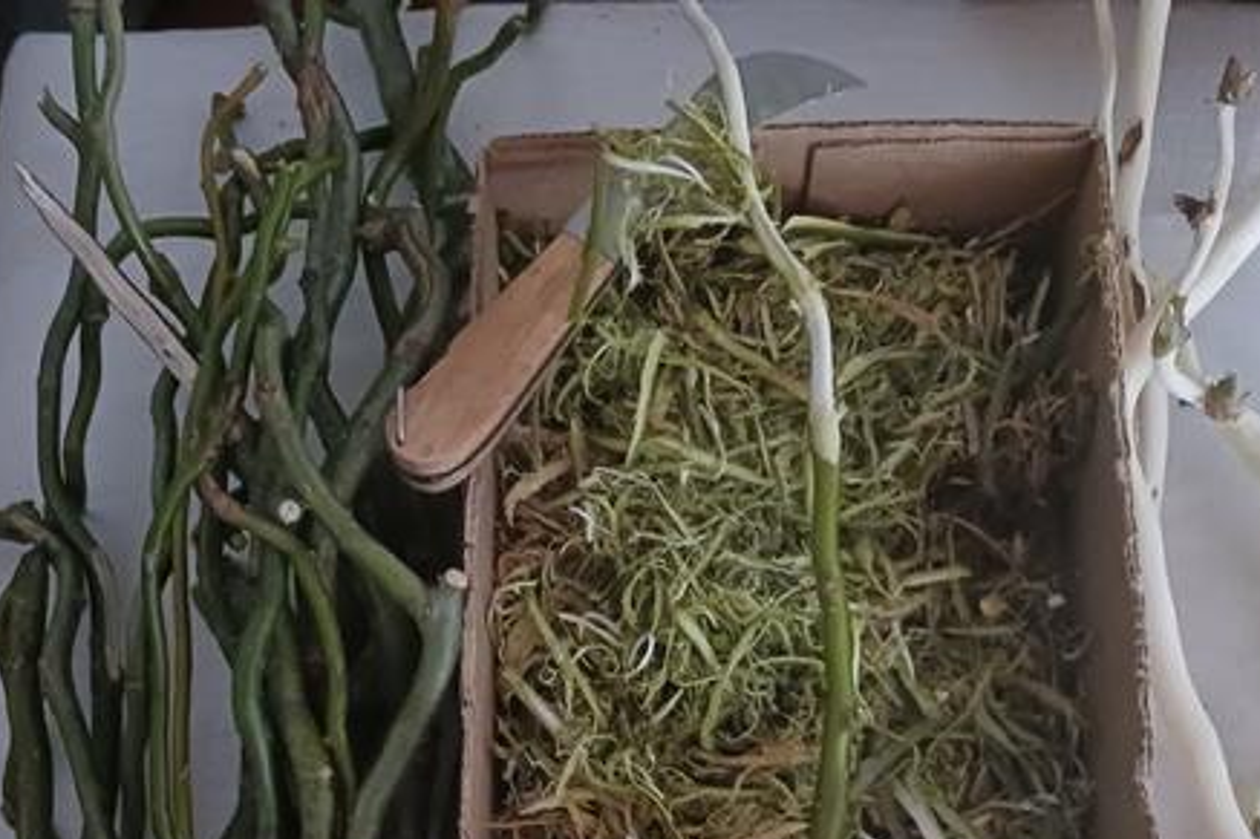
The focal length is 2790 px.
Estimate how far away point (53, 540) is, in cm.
105.9
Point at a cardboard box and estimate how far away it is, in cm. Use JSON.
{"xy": [1097, 549], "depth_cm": 99.2}
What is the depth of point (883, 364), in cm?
102.5
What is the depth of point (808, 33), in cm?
118.1
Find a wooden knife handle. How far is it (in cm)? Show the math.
Location: (491, 367)
Opposite edges: (407, 482), (583, 249)
Size in pixels = √((583 - 407)² + (482 - 249)²) = 292 px
Real size ≈ 9.9 cm
Depth = focal length · real size / size in pixels = 2790 · 9.9 / 292 = 94.6 cm
